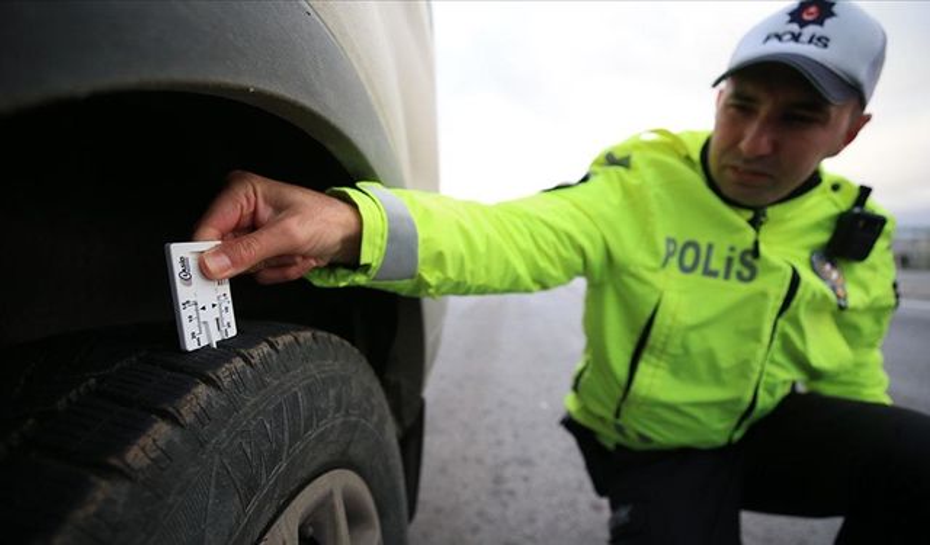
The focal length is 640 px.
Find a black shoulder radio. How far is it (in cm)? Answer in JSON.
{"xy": [856, 230], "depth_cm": 92.7}
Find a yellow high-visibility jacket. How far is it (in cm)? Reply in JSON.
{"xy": [657, 288], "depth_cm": 86.4}
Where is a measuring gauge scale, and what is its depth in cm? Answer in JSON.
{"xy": [198, 298], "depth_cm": 47.0}
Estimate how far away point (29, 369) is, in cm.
44.9
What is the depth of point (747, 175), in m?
0.866
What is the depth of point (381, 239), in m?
0.579
